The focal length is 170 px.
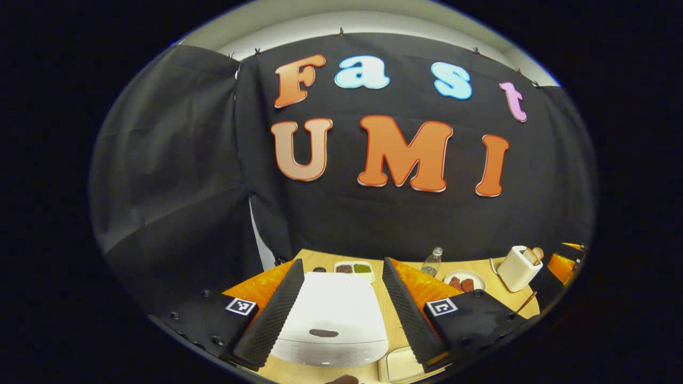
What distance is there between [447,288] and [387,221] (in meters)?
0.654

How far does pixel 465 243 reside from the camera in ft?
2.003

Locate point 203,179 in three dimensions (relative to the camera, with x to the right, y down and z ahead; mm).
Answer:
(-651, -83, 614)

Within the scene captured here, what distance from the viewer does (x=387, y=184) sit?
2.218 feet

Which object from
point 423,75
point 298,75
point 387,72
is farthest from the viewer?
point 298,75

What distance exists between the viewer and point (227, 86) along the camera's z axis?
2.227 feet

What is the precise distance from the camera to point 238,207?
2.866ft

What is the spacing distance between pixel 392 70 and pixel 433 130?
1.168 feet

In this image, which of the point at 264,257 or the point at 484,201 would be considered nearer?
the point at 484,201

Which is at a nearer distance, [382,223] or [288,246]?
[382,223]

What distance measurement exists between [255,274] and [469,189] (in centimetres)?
148.8

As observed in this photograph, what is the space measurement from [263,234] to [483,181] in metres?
1.311

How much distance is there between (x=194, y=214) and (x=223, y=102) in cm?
73.9

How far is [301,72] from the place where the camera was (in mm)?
651

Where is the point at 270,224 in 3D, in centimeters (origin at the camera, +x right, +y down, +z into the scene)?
(-47.5, 22.9, 108.2)

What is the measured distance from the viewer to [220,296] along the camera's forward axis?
62mm

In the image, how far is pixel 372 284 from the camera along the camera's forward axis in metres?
0.555

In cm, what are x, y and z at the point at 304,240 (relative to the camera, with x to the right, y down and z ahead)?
(-21.1, 30.5, 95.7)

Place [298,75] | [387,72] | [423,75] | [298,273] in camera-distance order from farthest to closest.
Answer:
[298,75] > [387,72] > [423,75] > [298,273]

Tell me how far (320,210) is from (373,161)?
376 millimetres

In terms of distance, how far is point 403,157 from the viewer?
0.617 m

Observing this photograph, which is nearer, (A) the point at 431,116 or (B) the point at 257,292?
(B) the point at 257,292

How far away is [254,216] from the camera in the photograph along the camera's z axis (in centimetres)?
102.0
